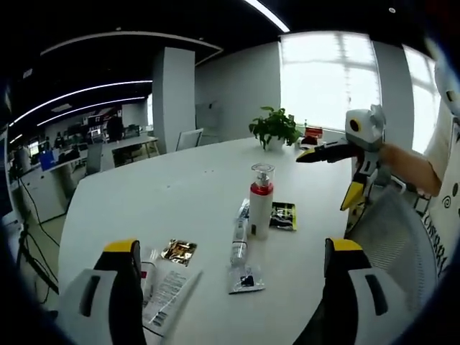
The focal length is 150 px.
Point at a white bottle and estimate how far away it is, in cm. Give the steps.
Position in the image: (261, 197)
Edges: (249, 200), (271, 202)
Size in pixels = sqrt((271 - 249)**2 + (202 - 200)**2) = 22 px
Real size ~ 4.3 cm
Distance = focal length * real size / size in pixels = 150 * 4.3 / 22 = 29.3 cm
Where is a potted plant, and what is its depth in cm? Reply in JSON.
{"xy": [274, 129], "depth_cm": 99.1}
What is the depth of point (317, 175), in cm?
65.3
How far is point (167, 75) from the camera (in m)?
2.223
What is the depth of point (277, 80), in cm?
224.5
